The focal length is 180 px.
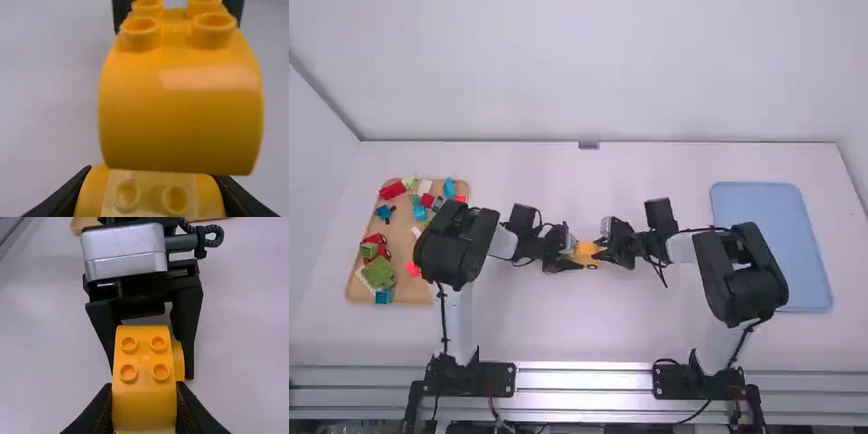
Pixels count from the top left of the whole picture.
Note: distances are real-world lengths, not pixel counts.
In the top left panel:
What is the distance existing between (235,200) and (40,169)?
0.106 meters

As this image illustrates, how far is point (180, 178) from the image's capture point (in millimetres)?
61

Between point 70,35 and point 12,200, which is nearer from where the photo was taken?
point 12,200

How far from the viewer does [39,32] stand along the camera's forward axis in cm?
20.5

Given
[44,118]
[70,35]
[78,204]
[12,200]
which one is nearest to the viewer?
[78,204]

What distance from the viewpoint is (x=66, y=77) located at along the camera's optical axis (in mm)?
157

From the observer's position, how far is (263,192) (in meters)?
0.101

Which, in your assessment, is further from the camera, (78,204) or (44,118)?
(44,118)

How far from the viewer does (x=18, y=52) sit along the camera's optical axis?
18.0cm

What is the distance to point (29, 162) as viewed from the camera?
10.9 cm

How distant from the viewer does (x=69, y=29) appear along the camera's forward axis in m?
0.212

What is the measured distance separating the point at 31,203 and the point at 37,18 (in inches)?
9.15

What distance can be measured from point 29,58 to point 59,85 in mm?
56

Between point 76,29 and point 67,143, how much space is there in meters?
0.155

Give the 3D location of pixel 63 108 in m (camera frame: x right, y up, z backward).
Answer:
(-0.065, 0.001, -0.135)

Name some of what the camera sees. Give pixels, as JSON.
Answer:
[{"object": "curved yellow block", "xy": [180, 113]}]

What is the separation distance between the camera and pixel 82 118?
0.130 meters

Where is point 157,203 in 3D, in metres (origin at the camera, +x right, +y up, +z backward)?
(0.003, -0.031, -0.058)
